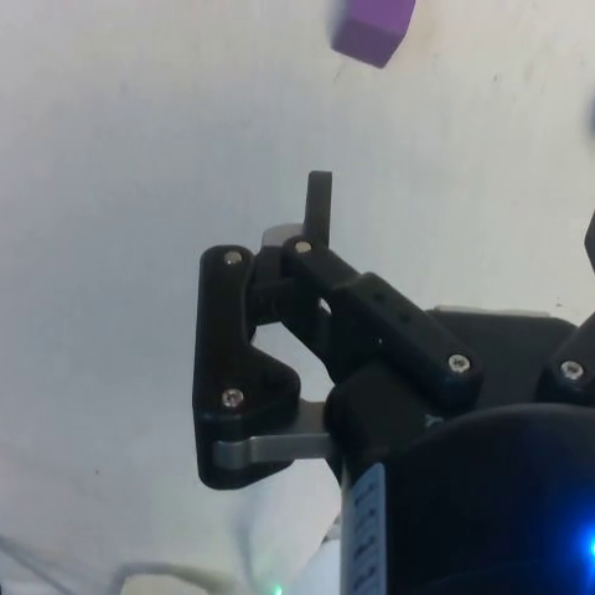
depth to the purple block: 36.1 cm.
